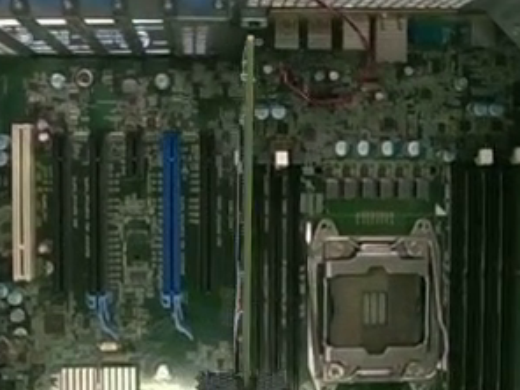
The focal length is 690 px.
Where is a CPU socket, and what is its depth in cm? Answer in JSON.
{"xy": [378, 331], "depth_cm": 39.6}
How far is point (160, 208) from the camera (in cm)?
39.2
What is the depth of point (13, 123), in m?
0.39
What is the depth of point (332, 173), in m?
0.40
